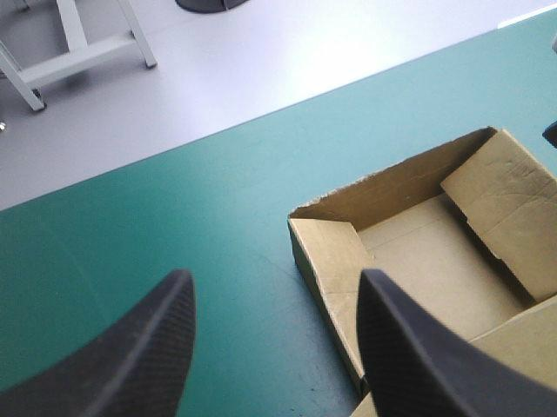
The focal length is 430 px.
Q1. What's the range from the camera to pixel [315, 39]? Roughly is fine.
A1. That's 218 centimeters.

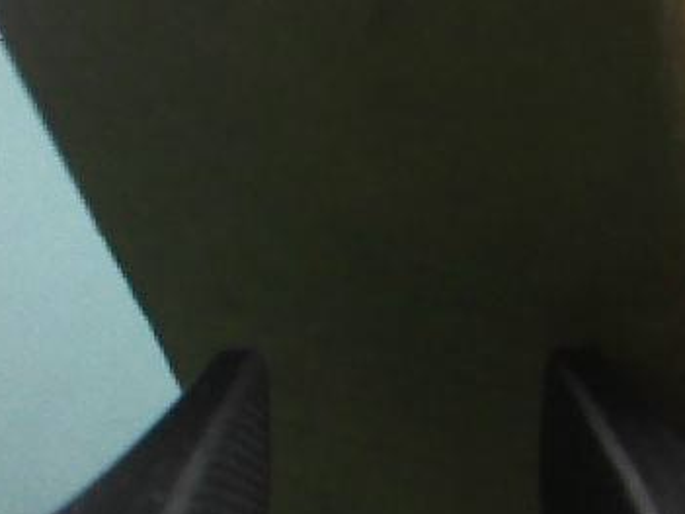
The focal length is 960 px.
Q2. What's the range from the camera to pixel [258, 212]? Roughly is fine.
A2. That's 14 centimeters.

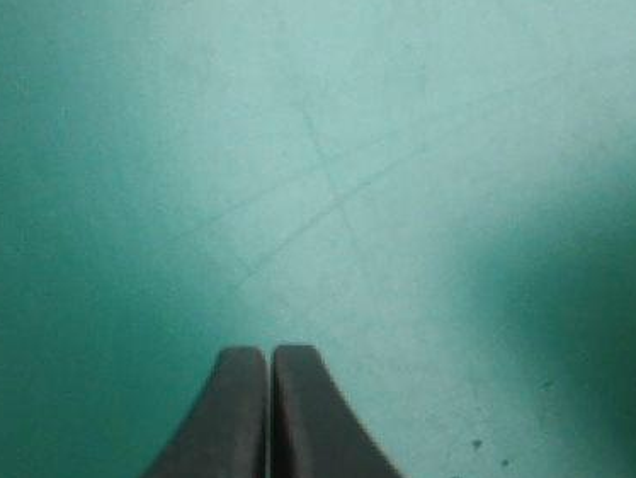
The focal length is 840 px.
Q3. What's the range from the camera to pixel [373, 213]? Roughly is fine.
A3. That's 28 centimeters.

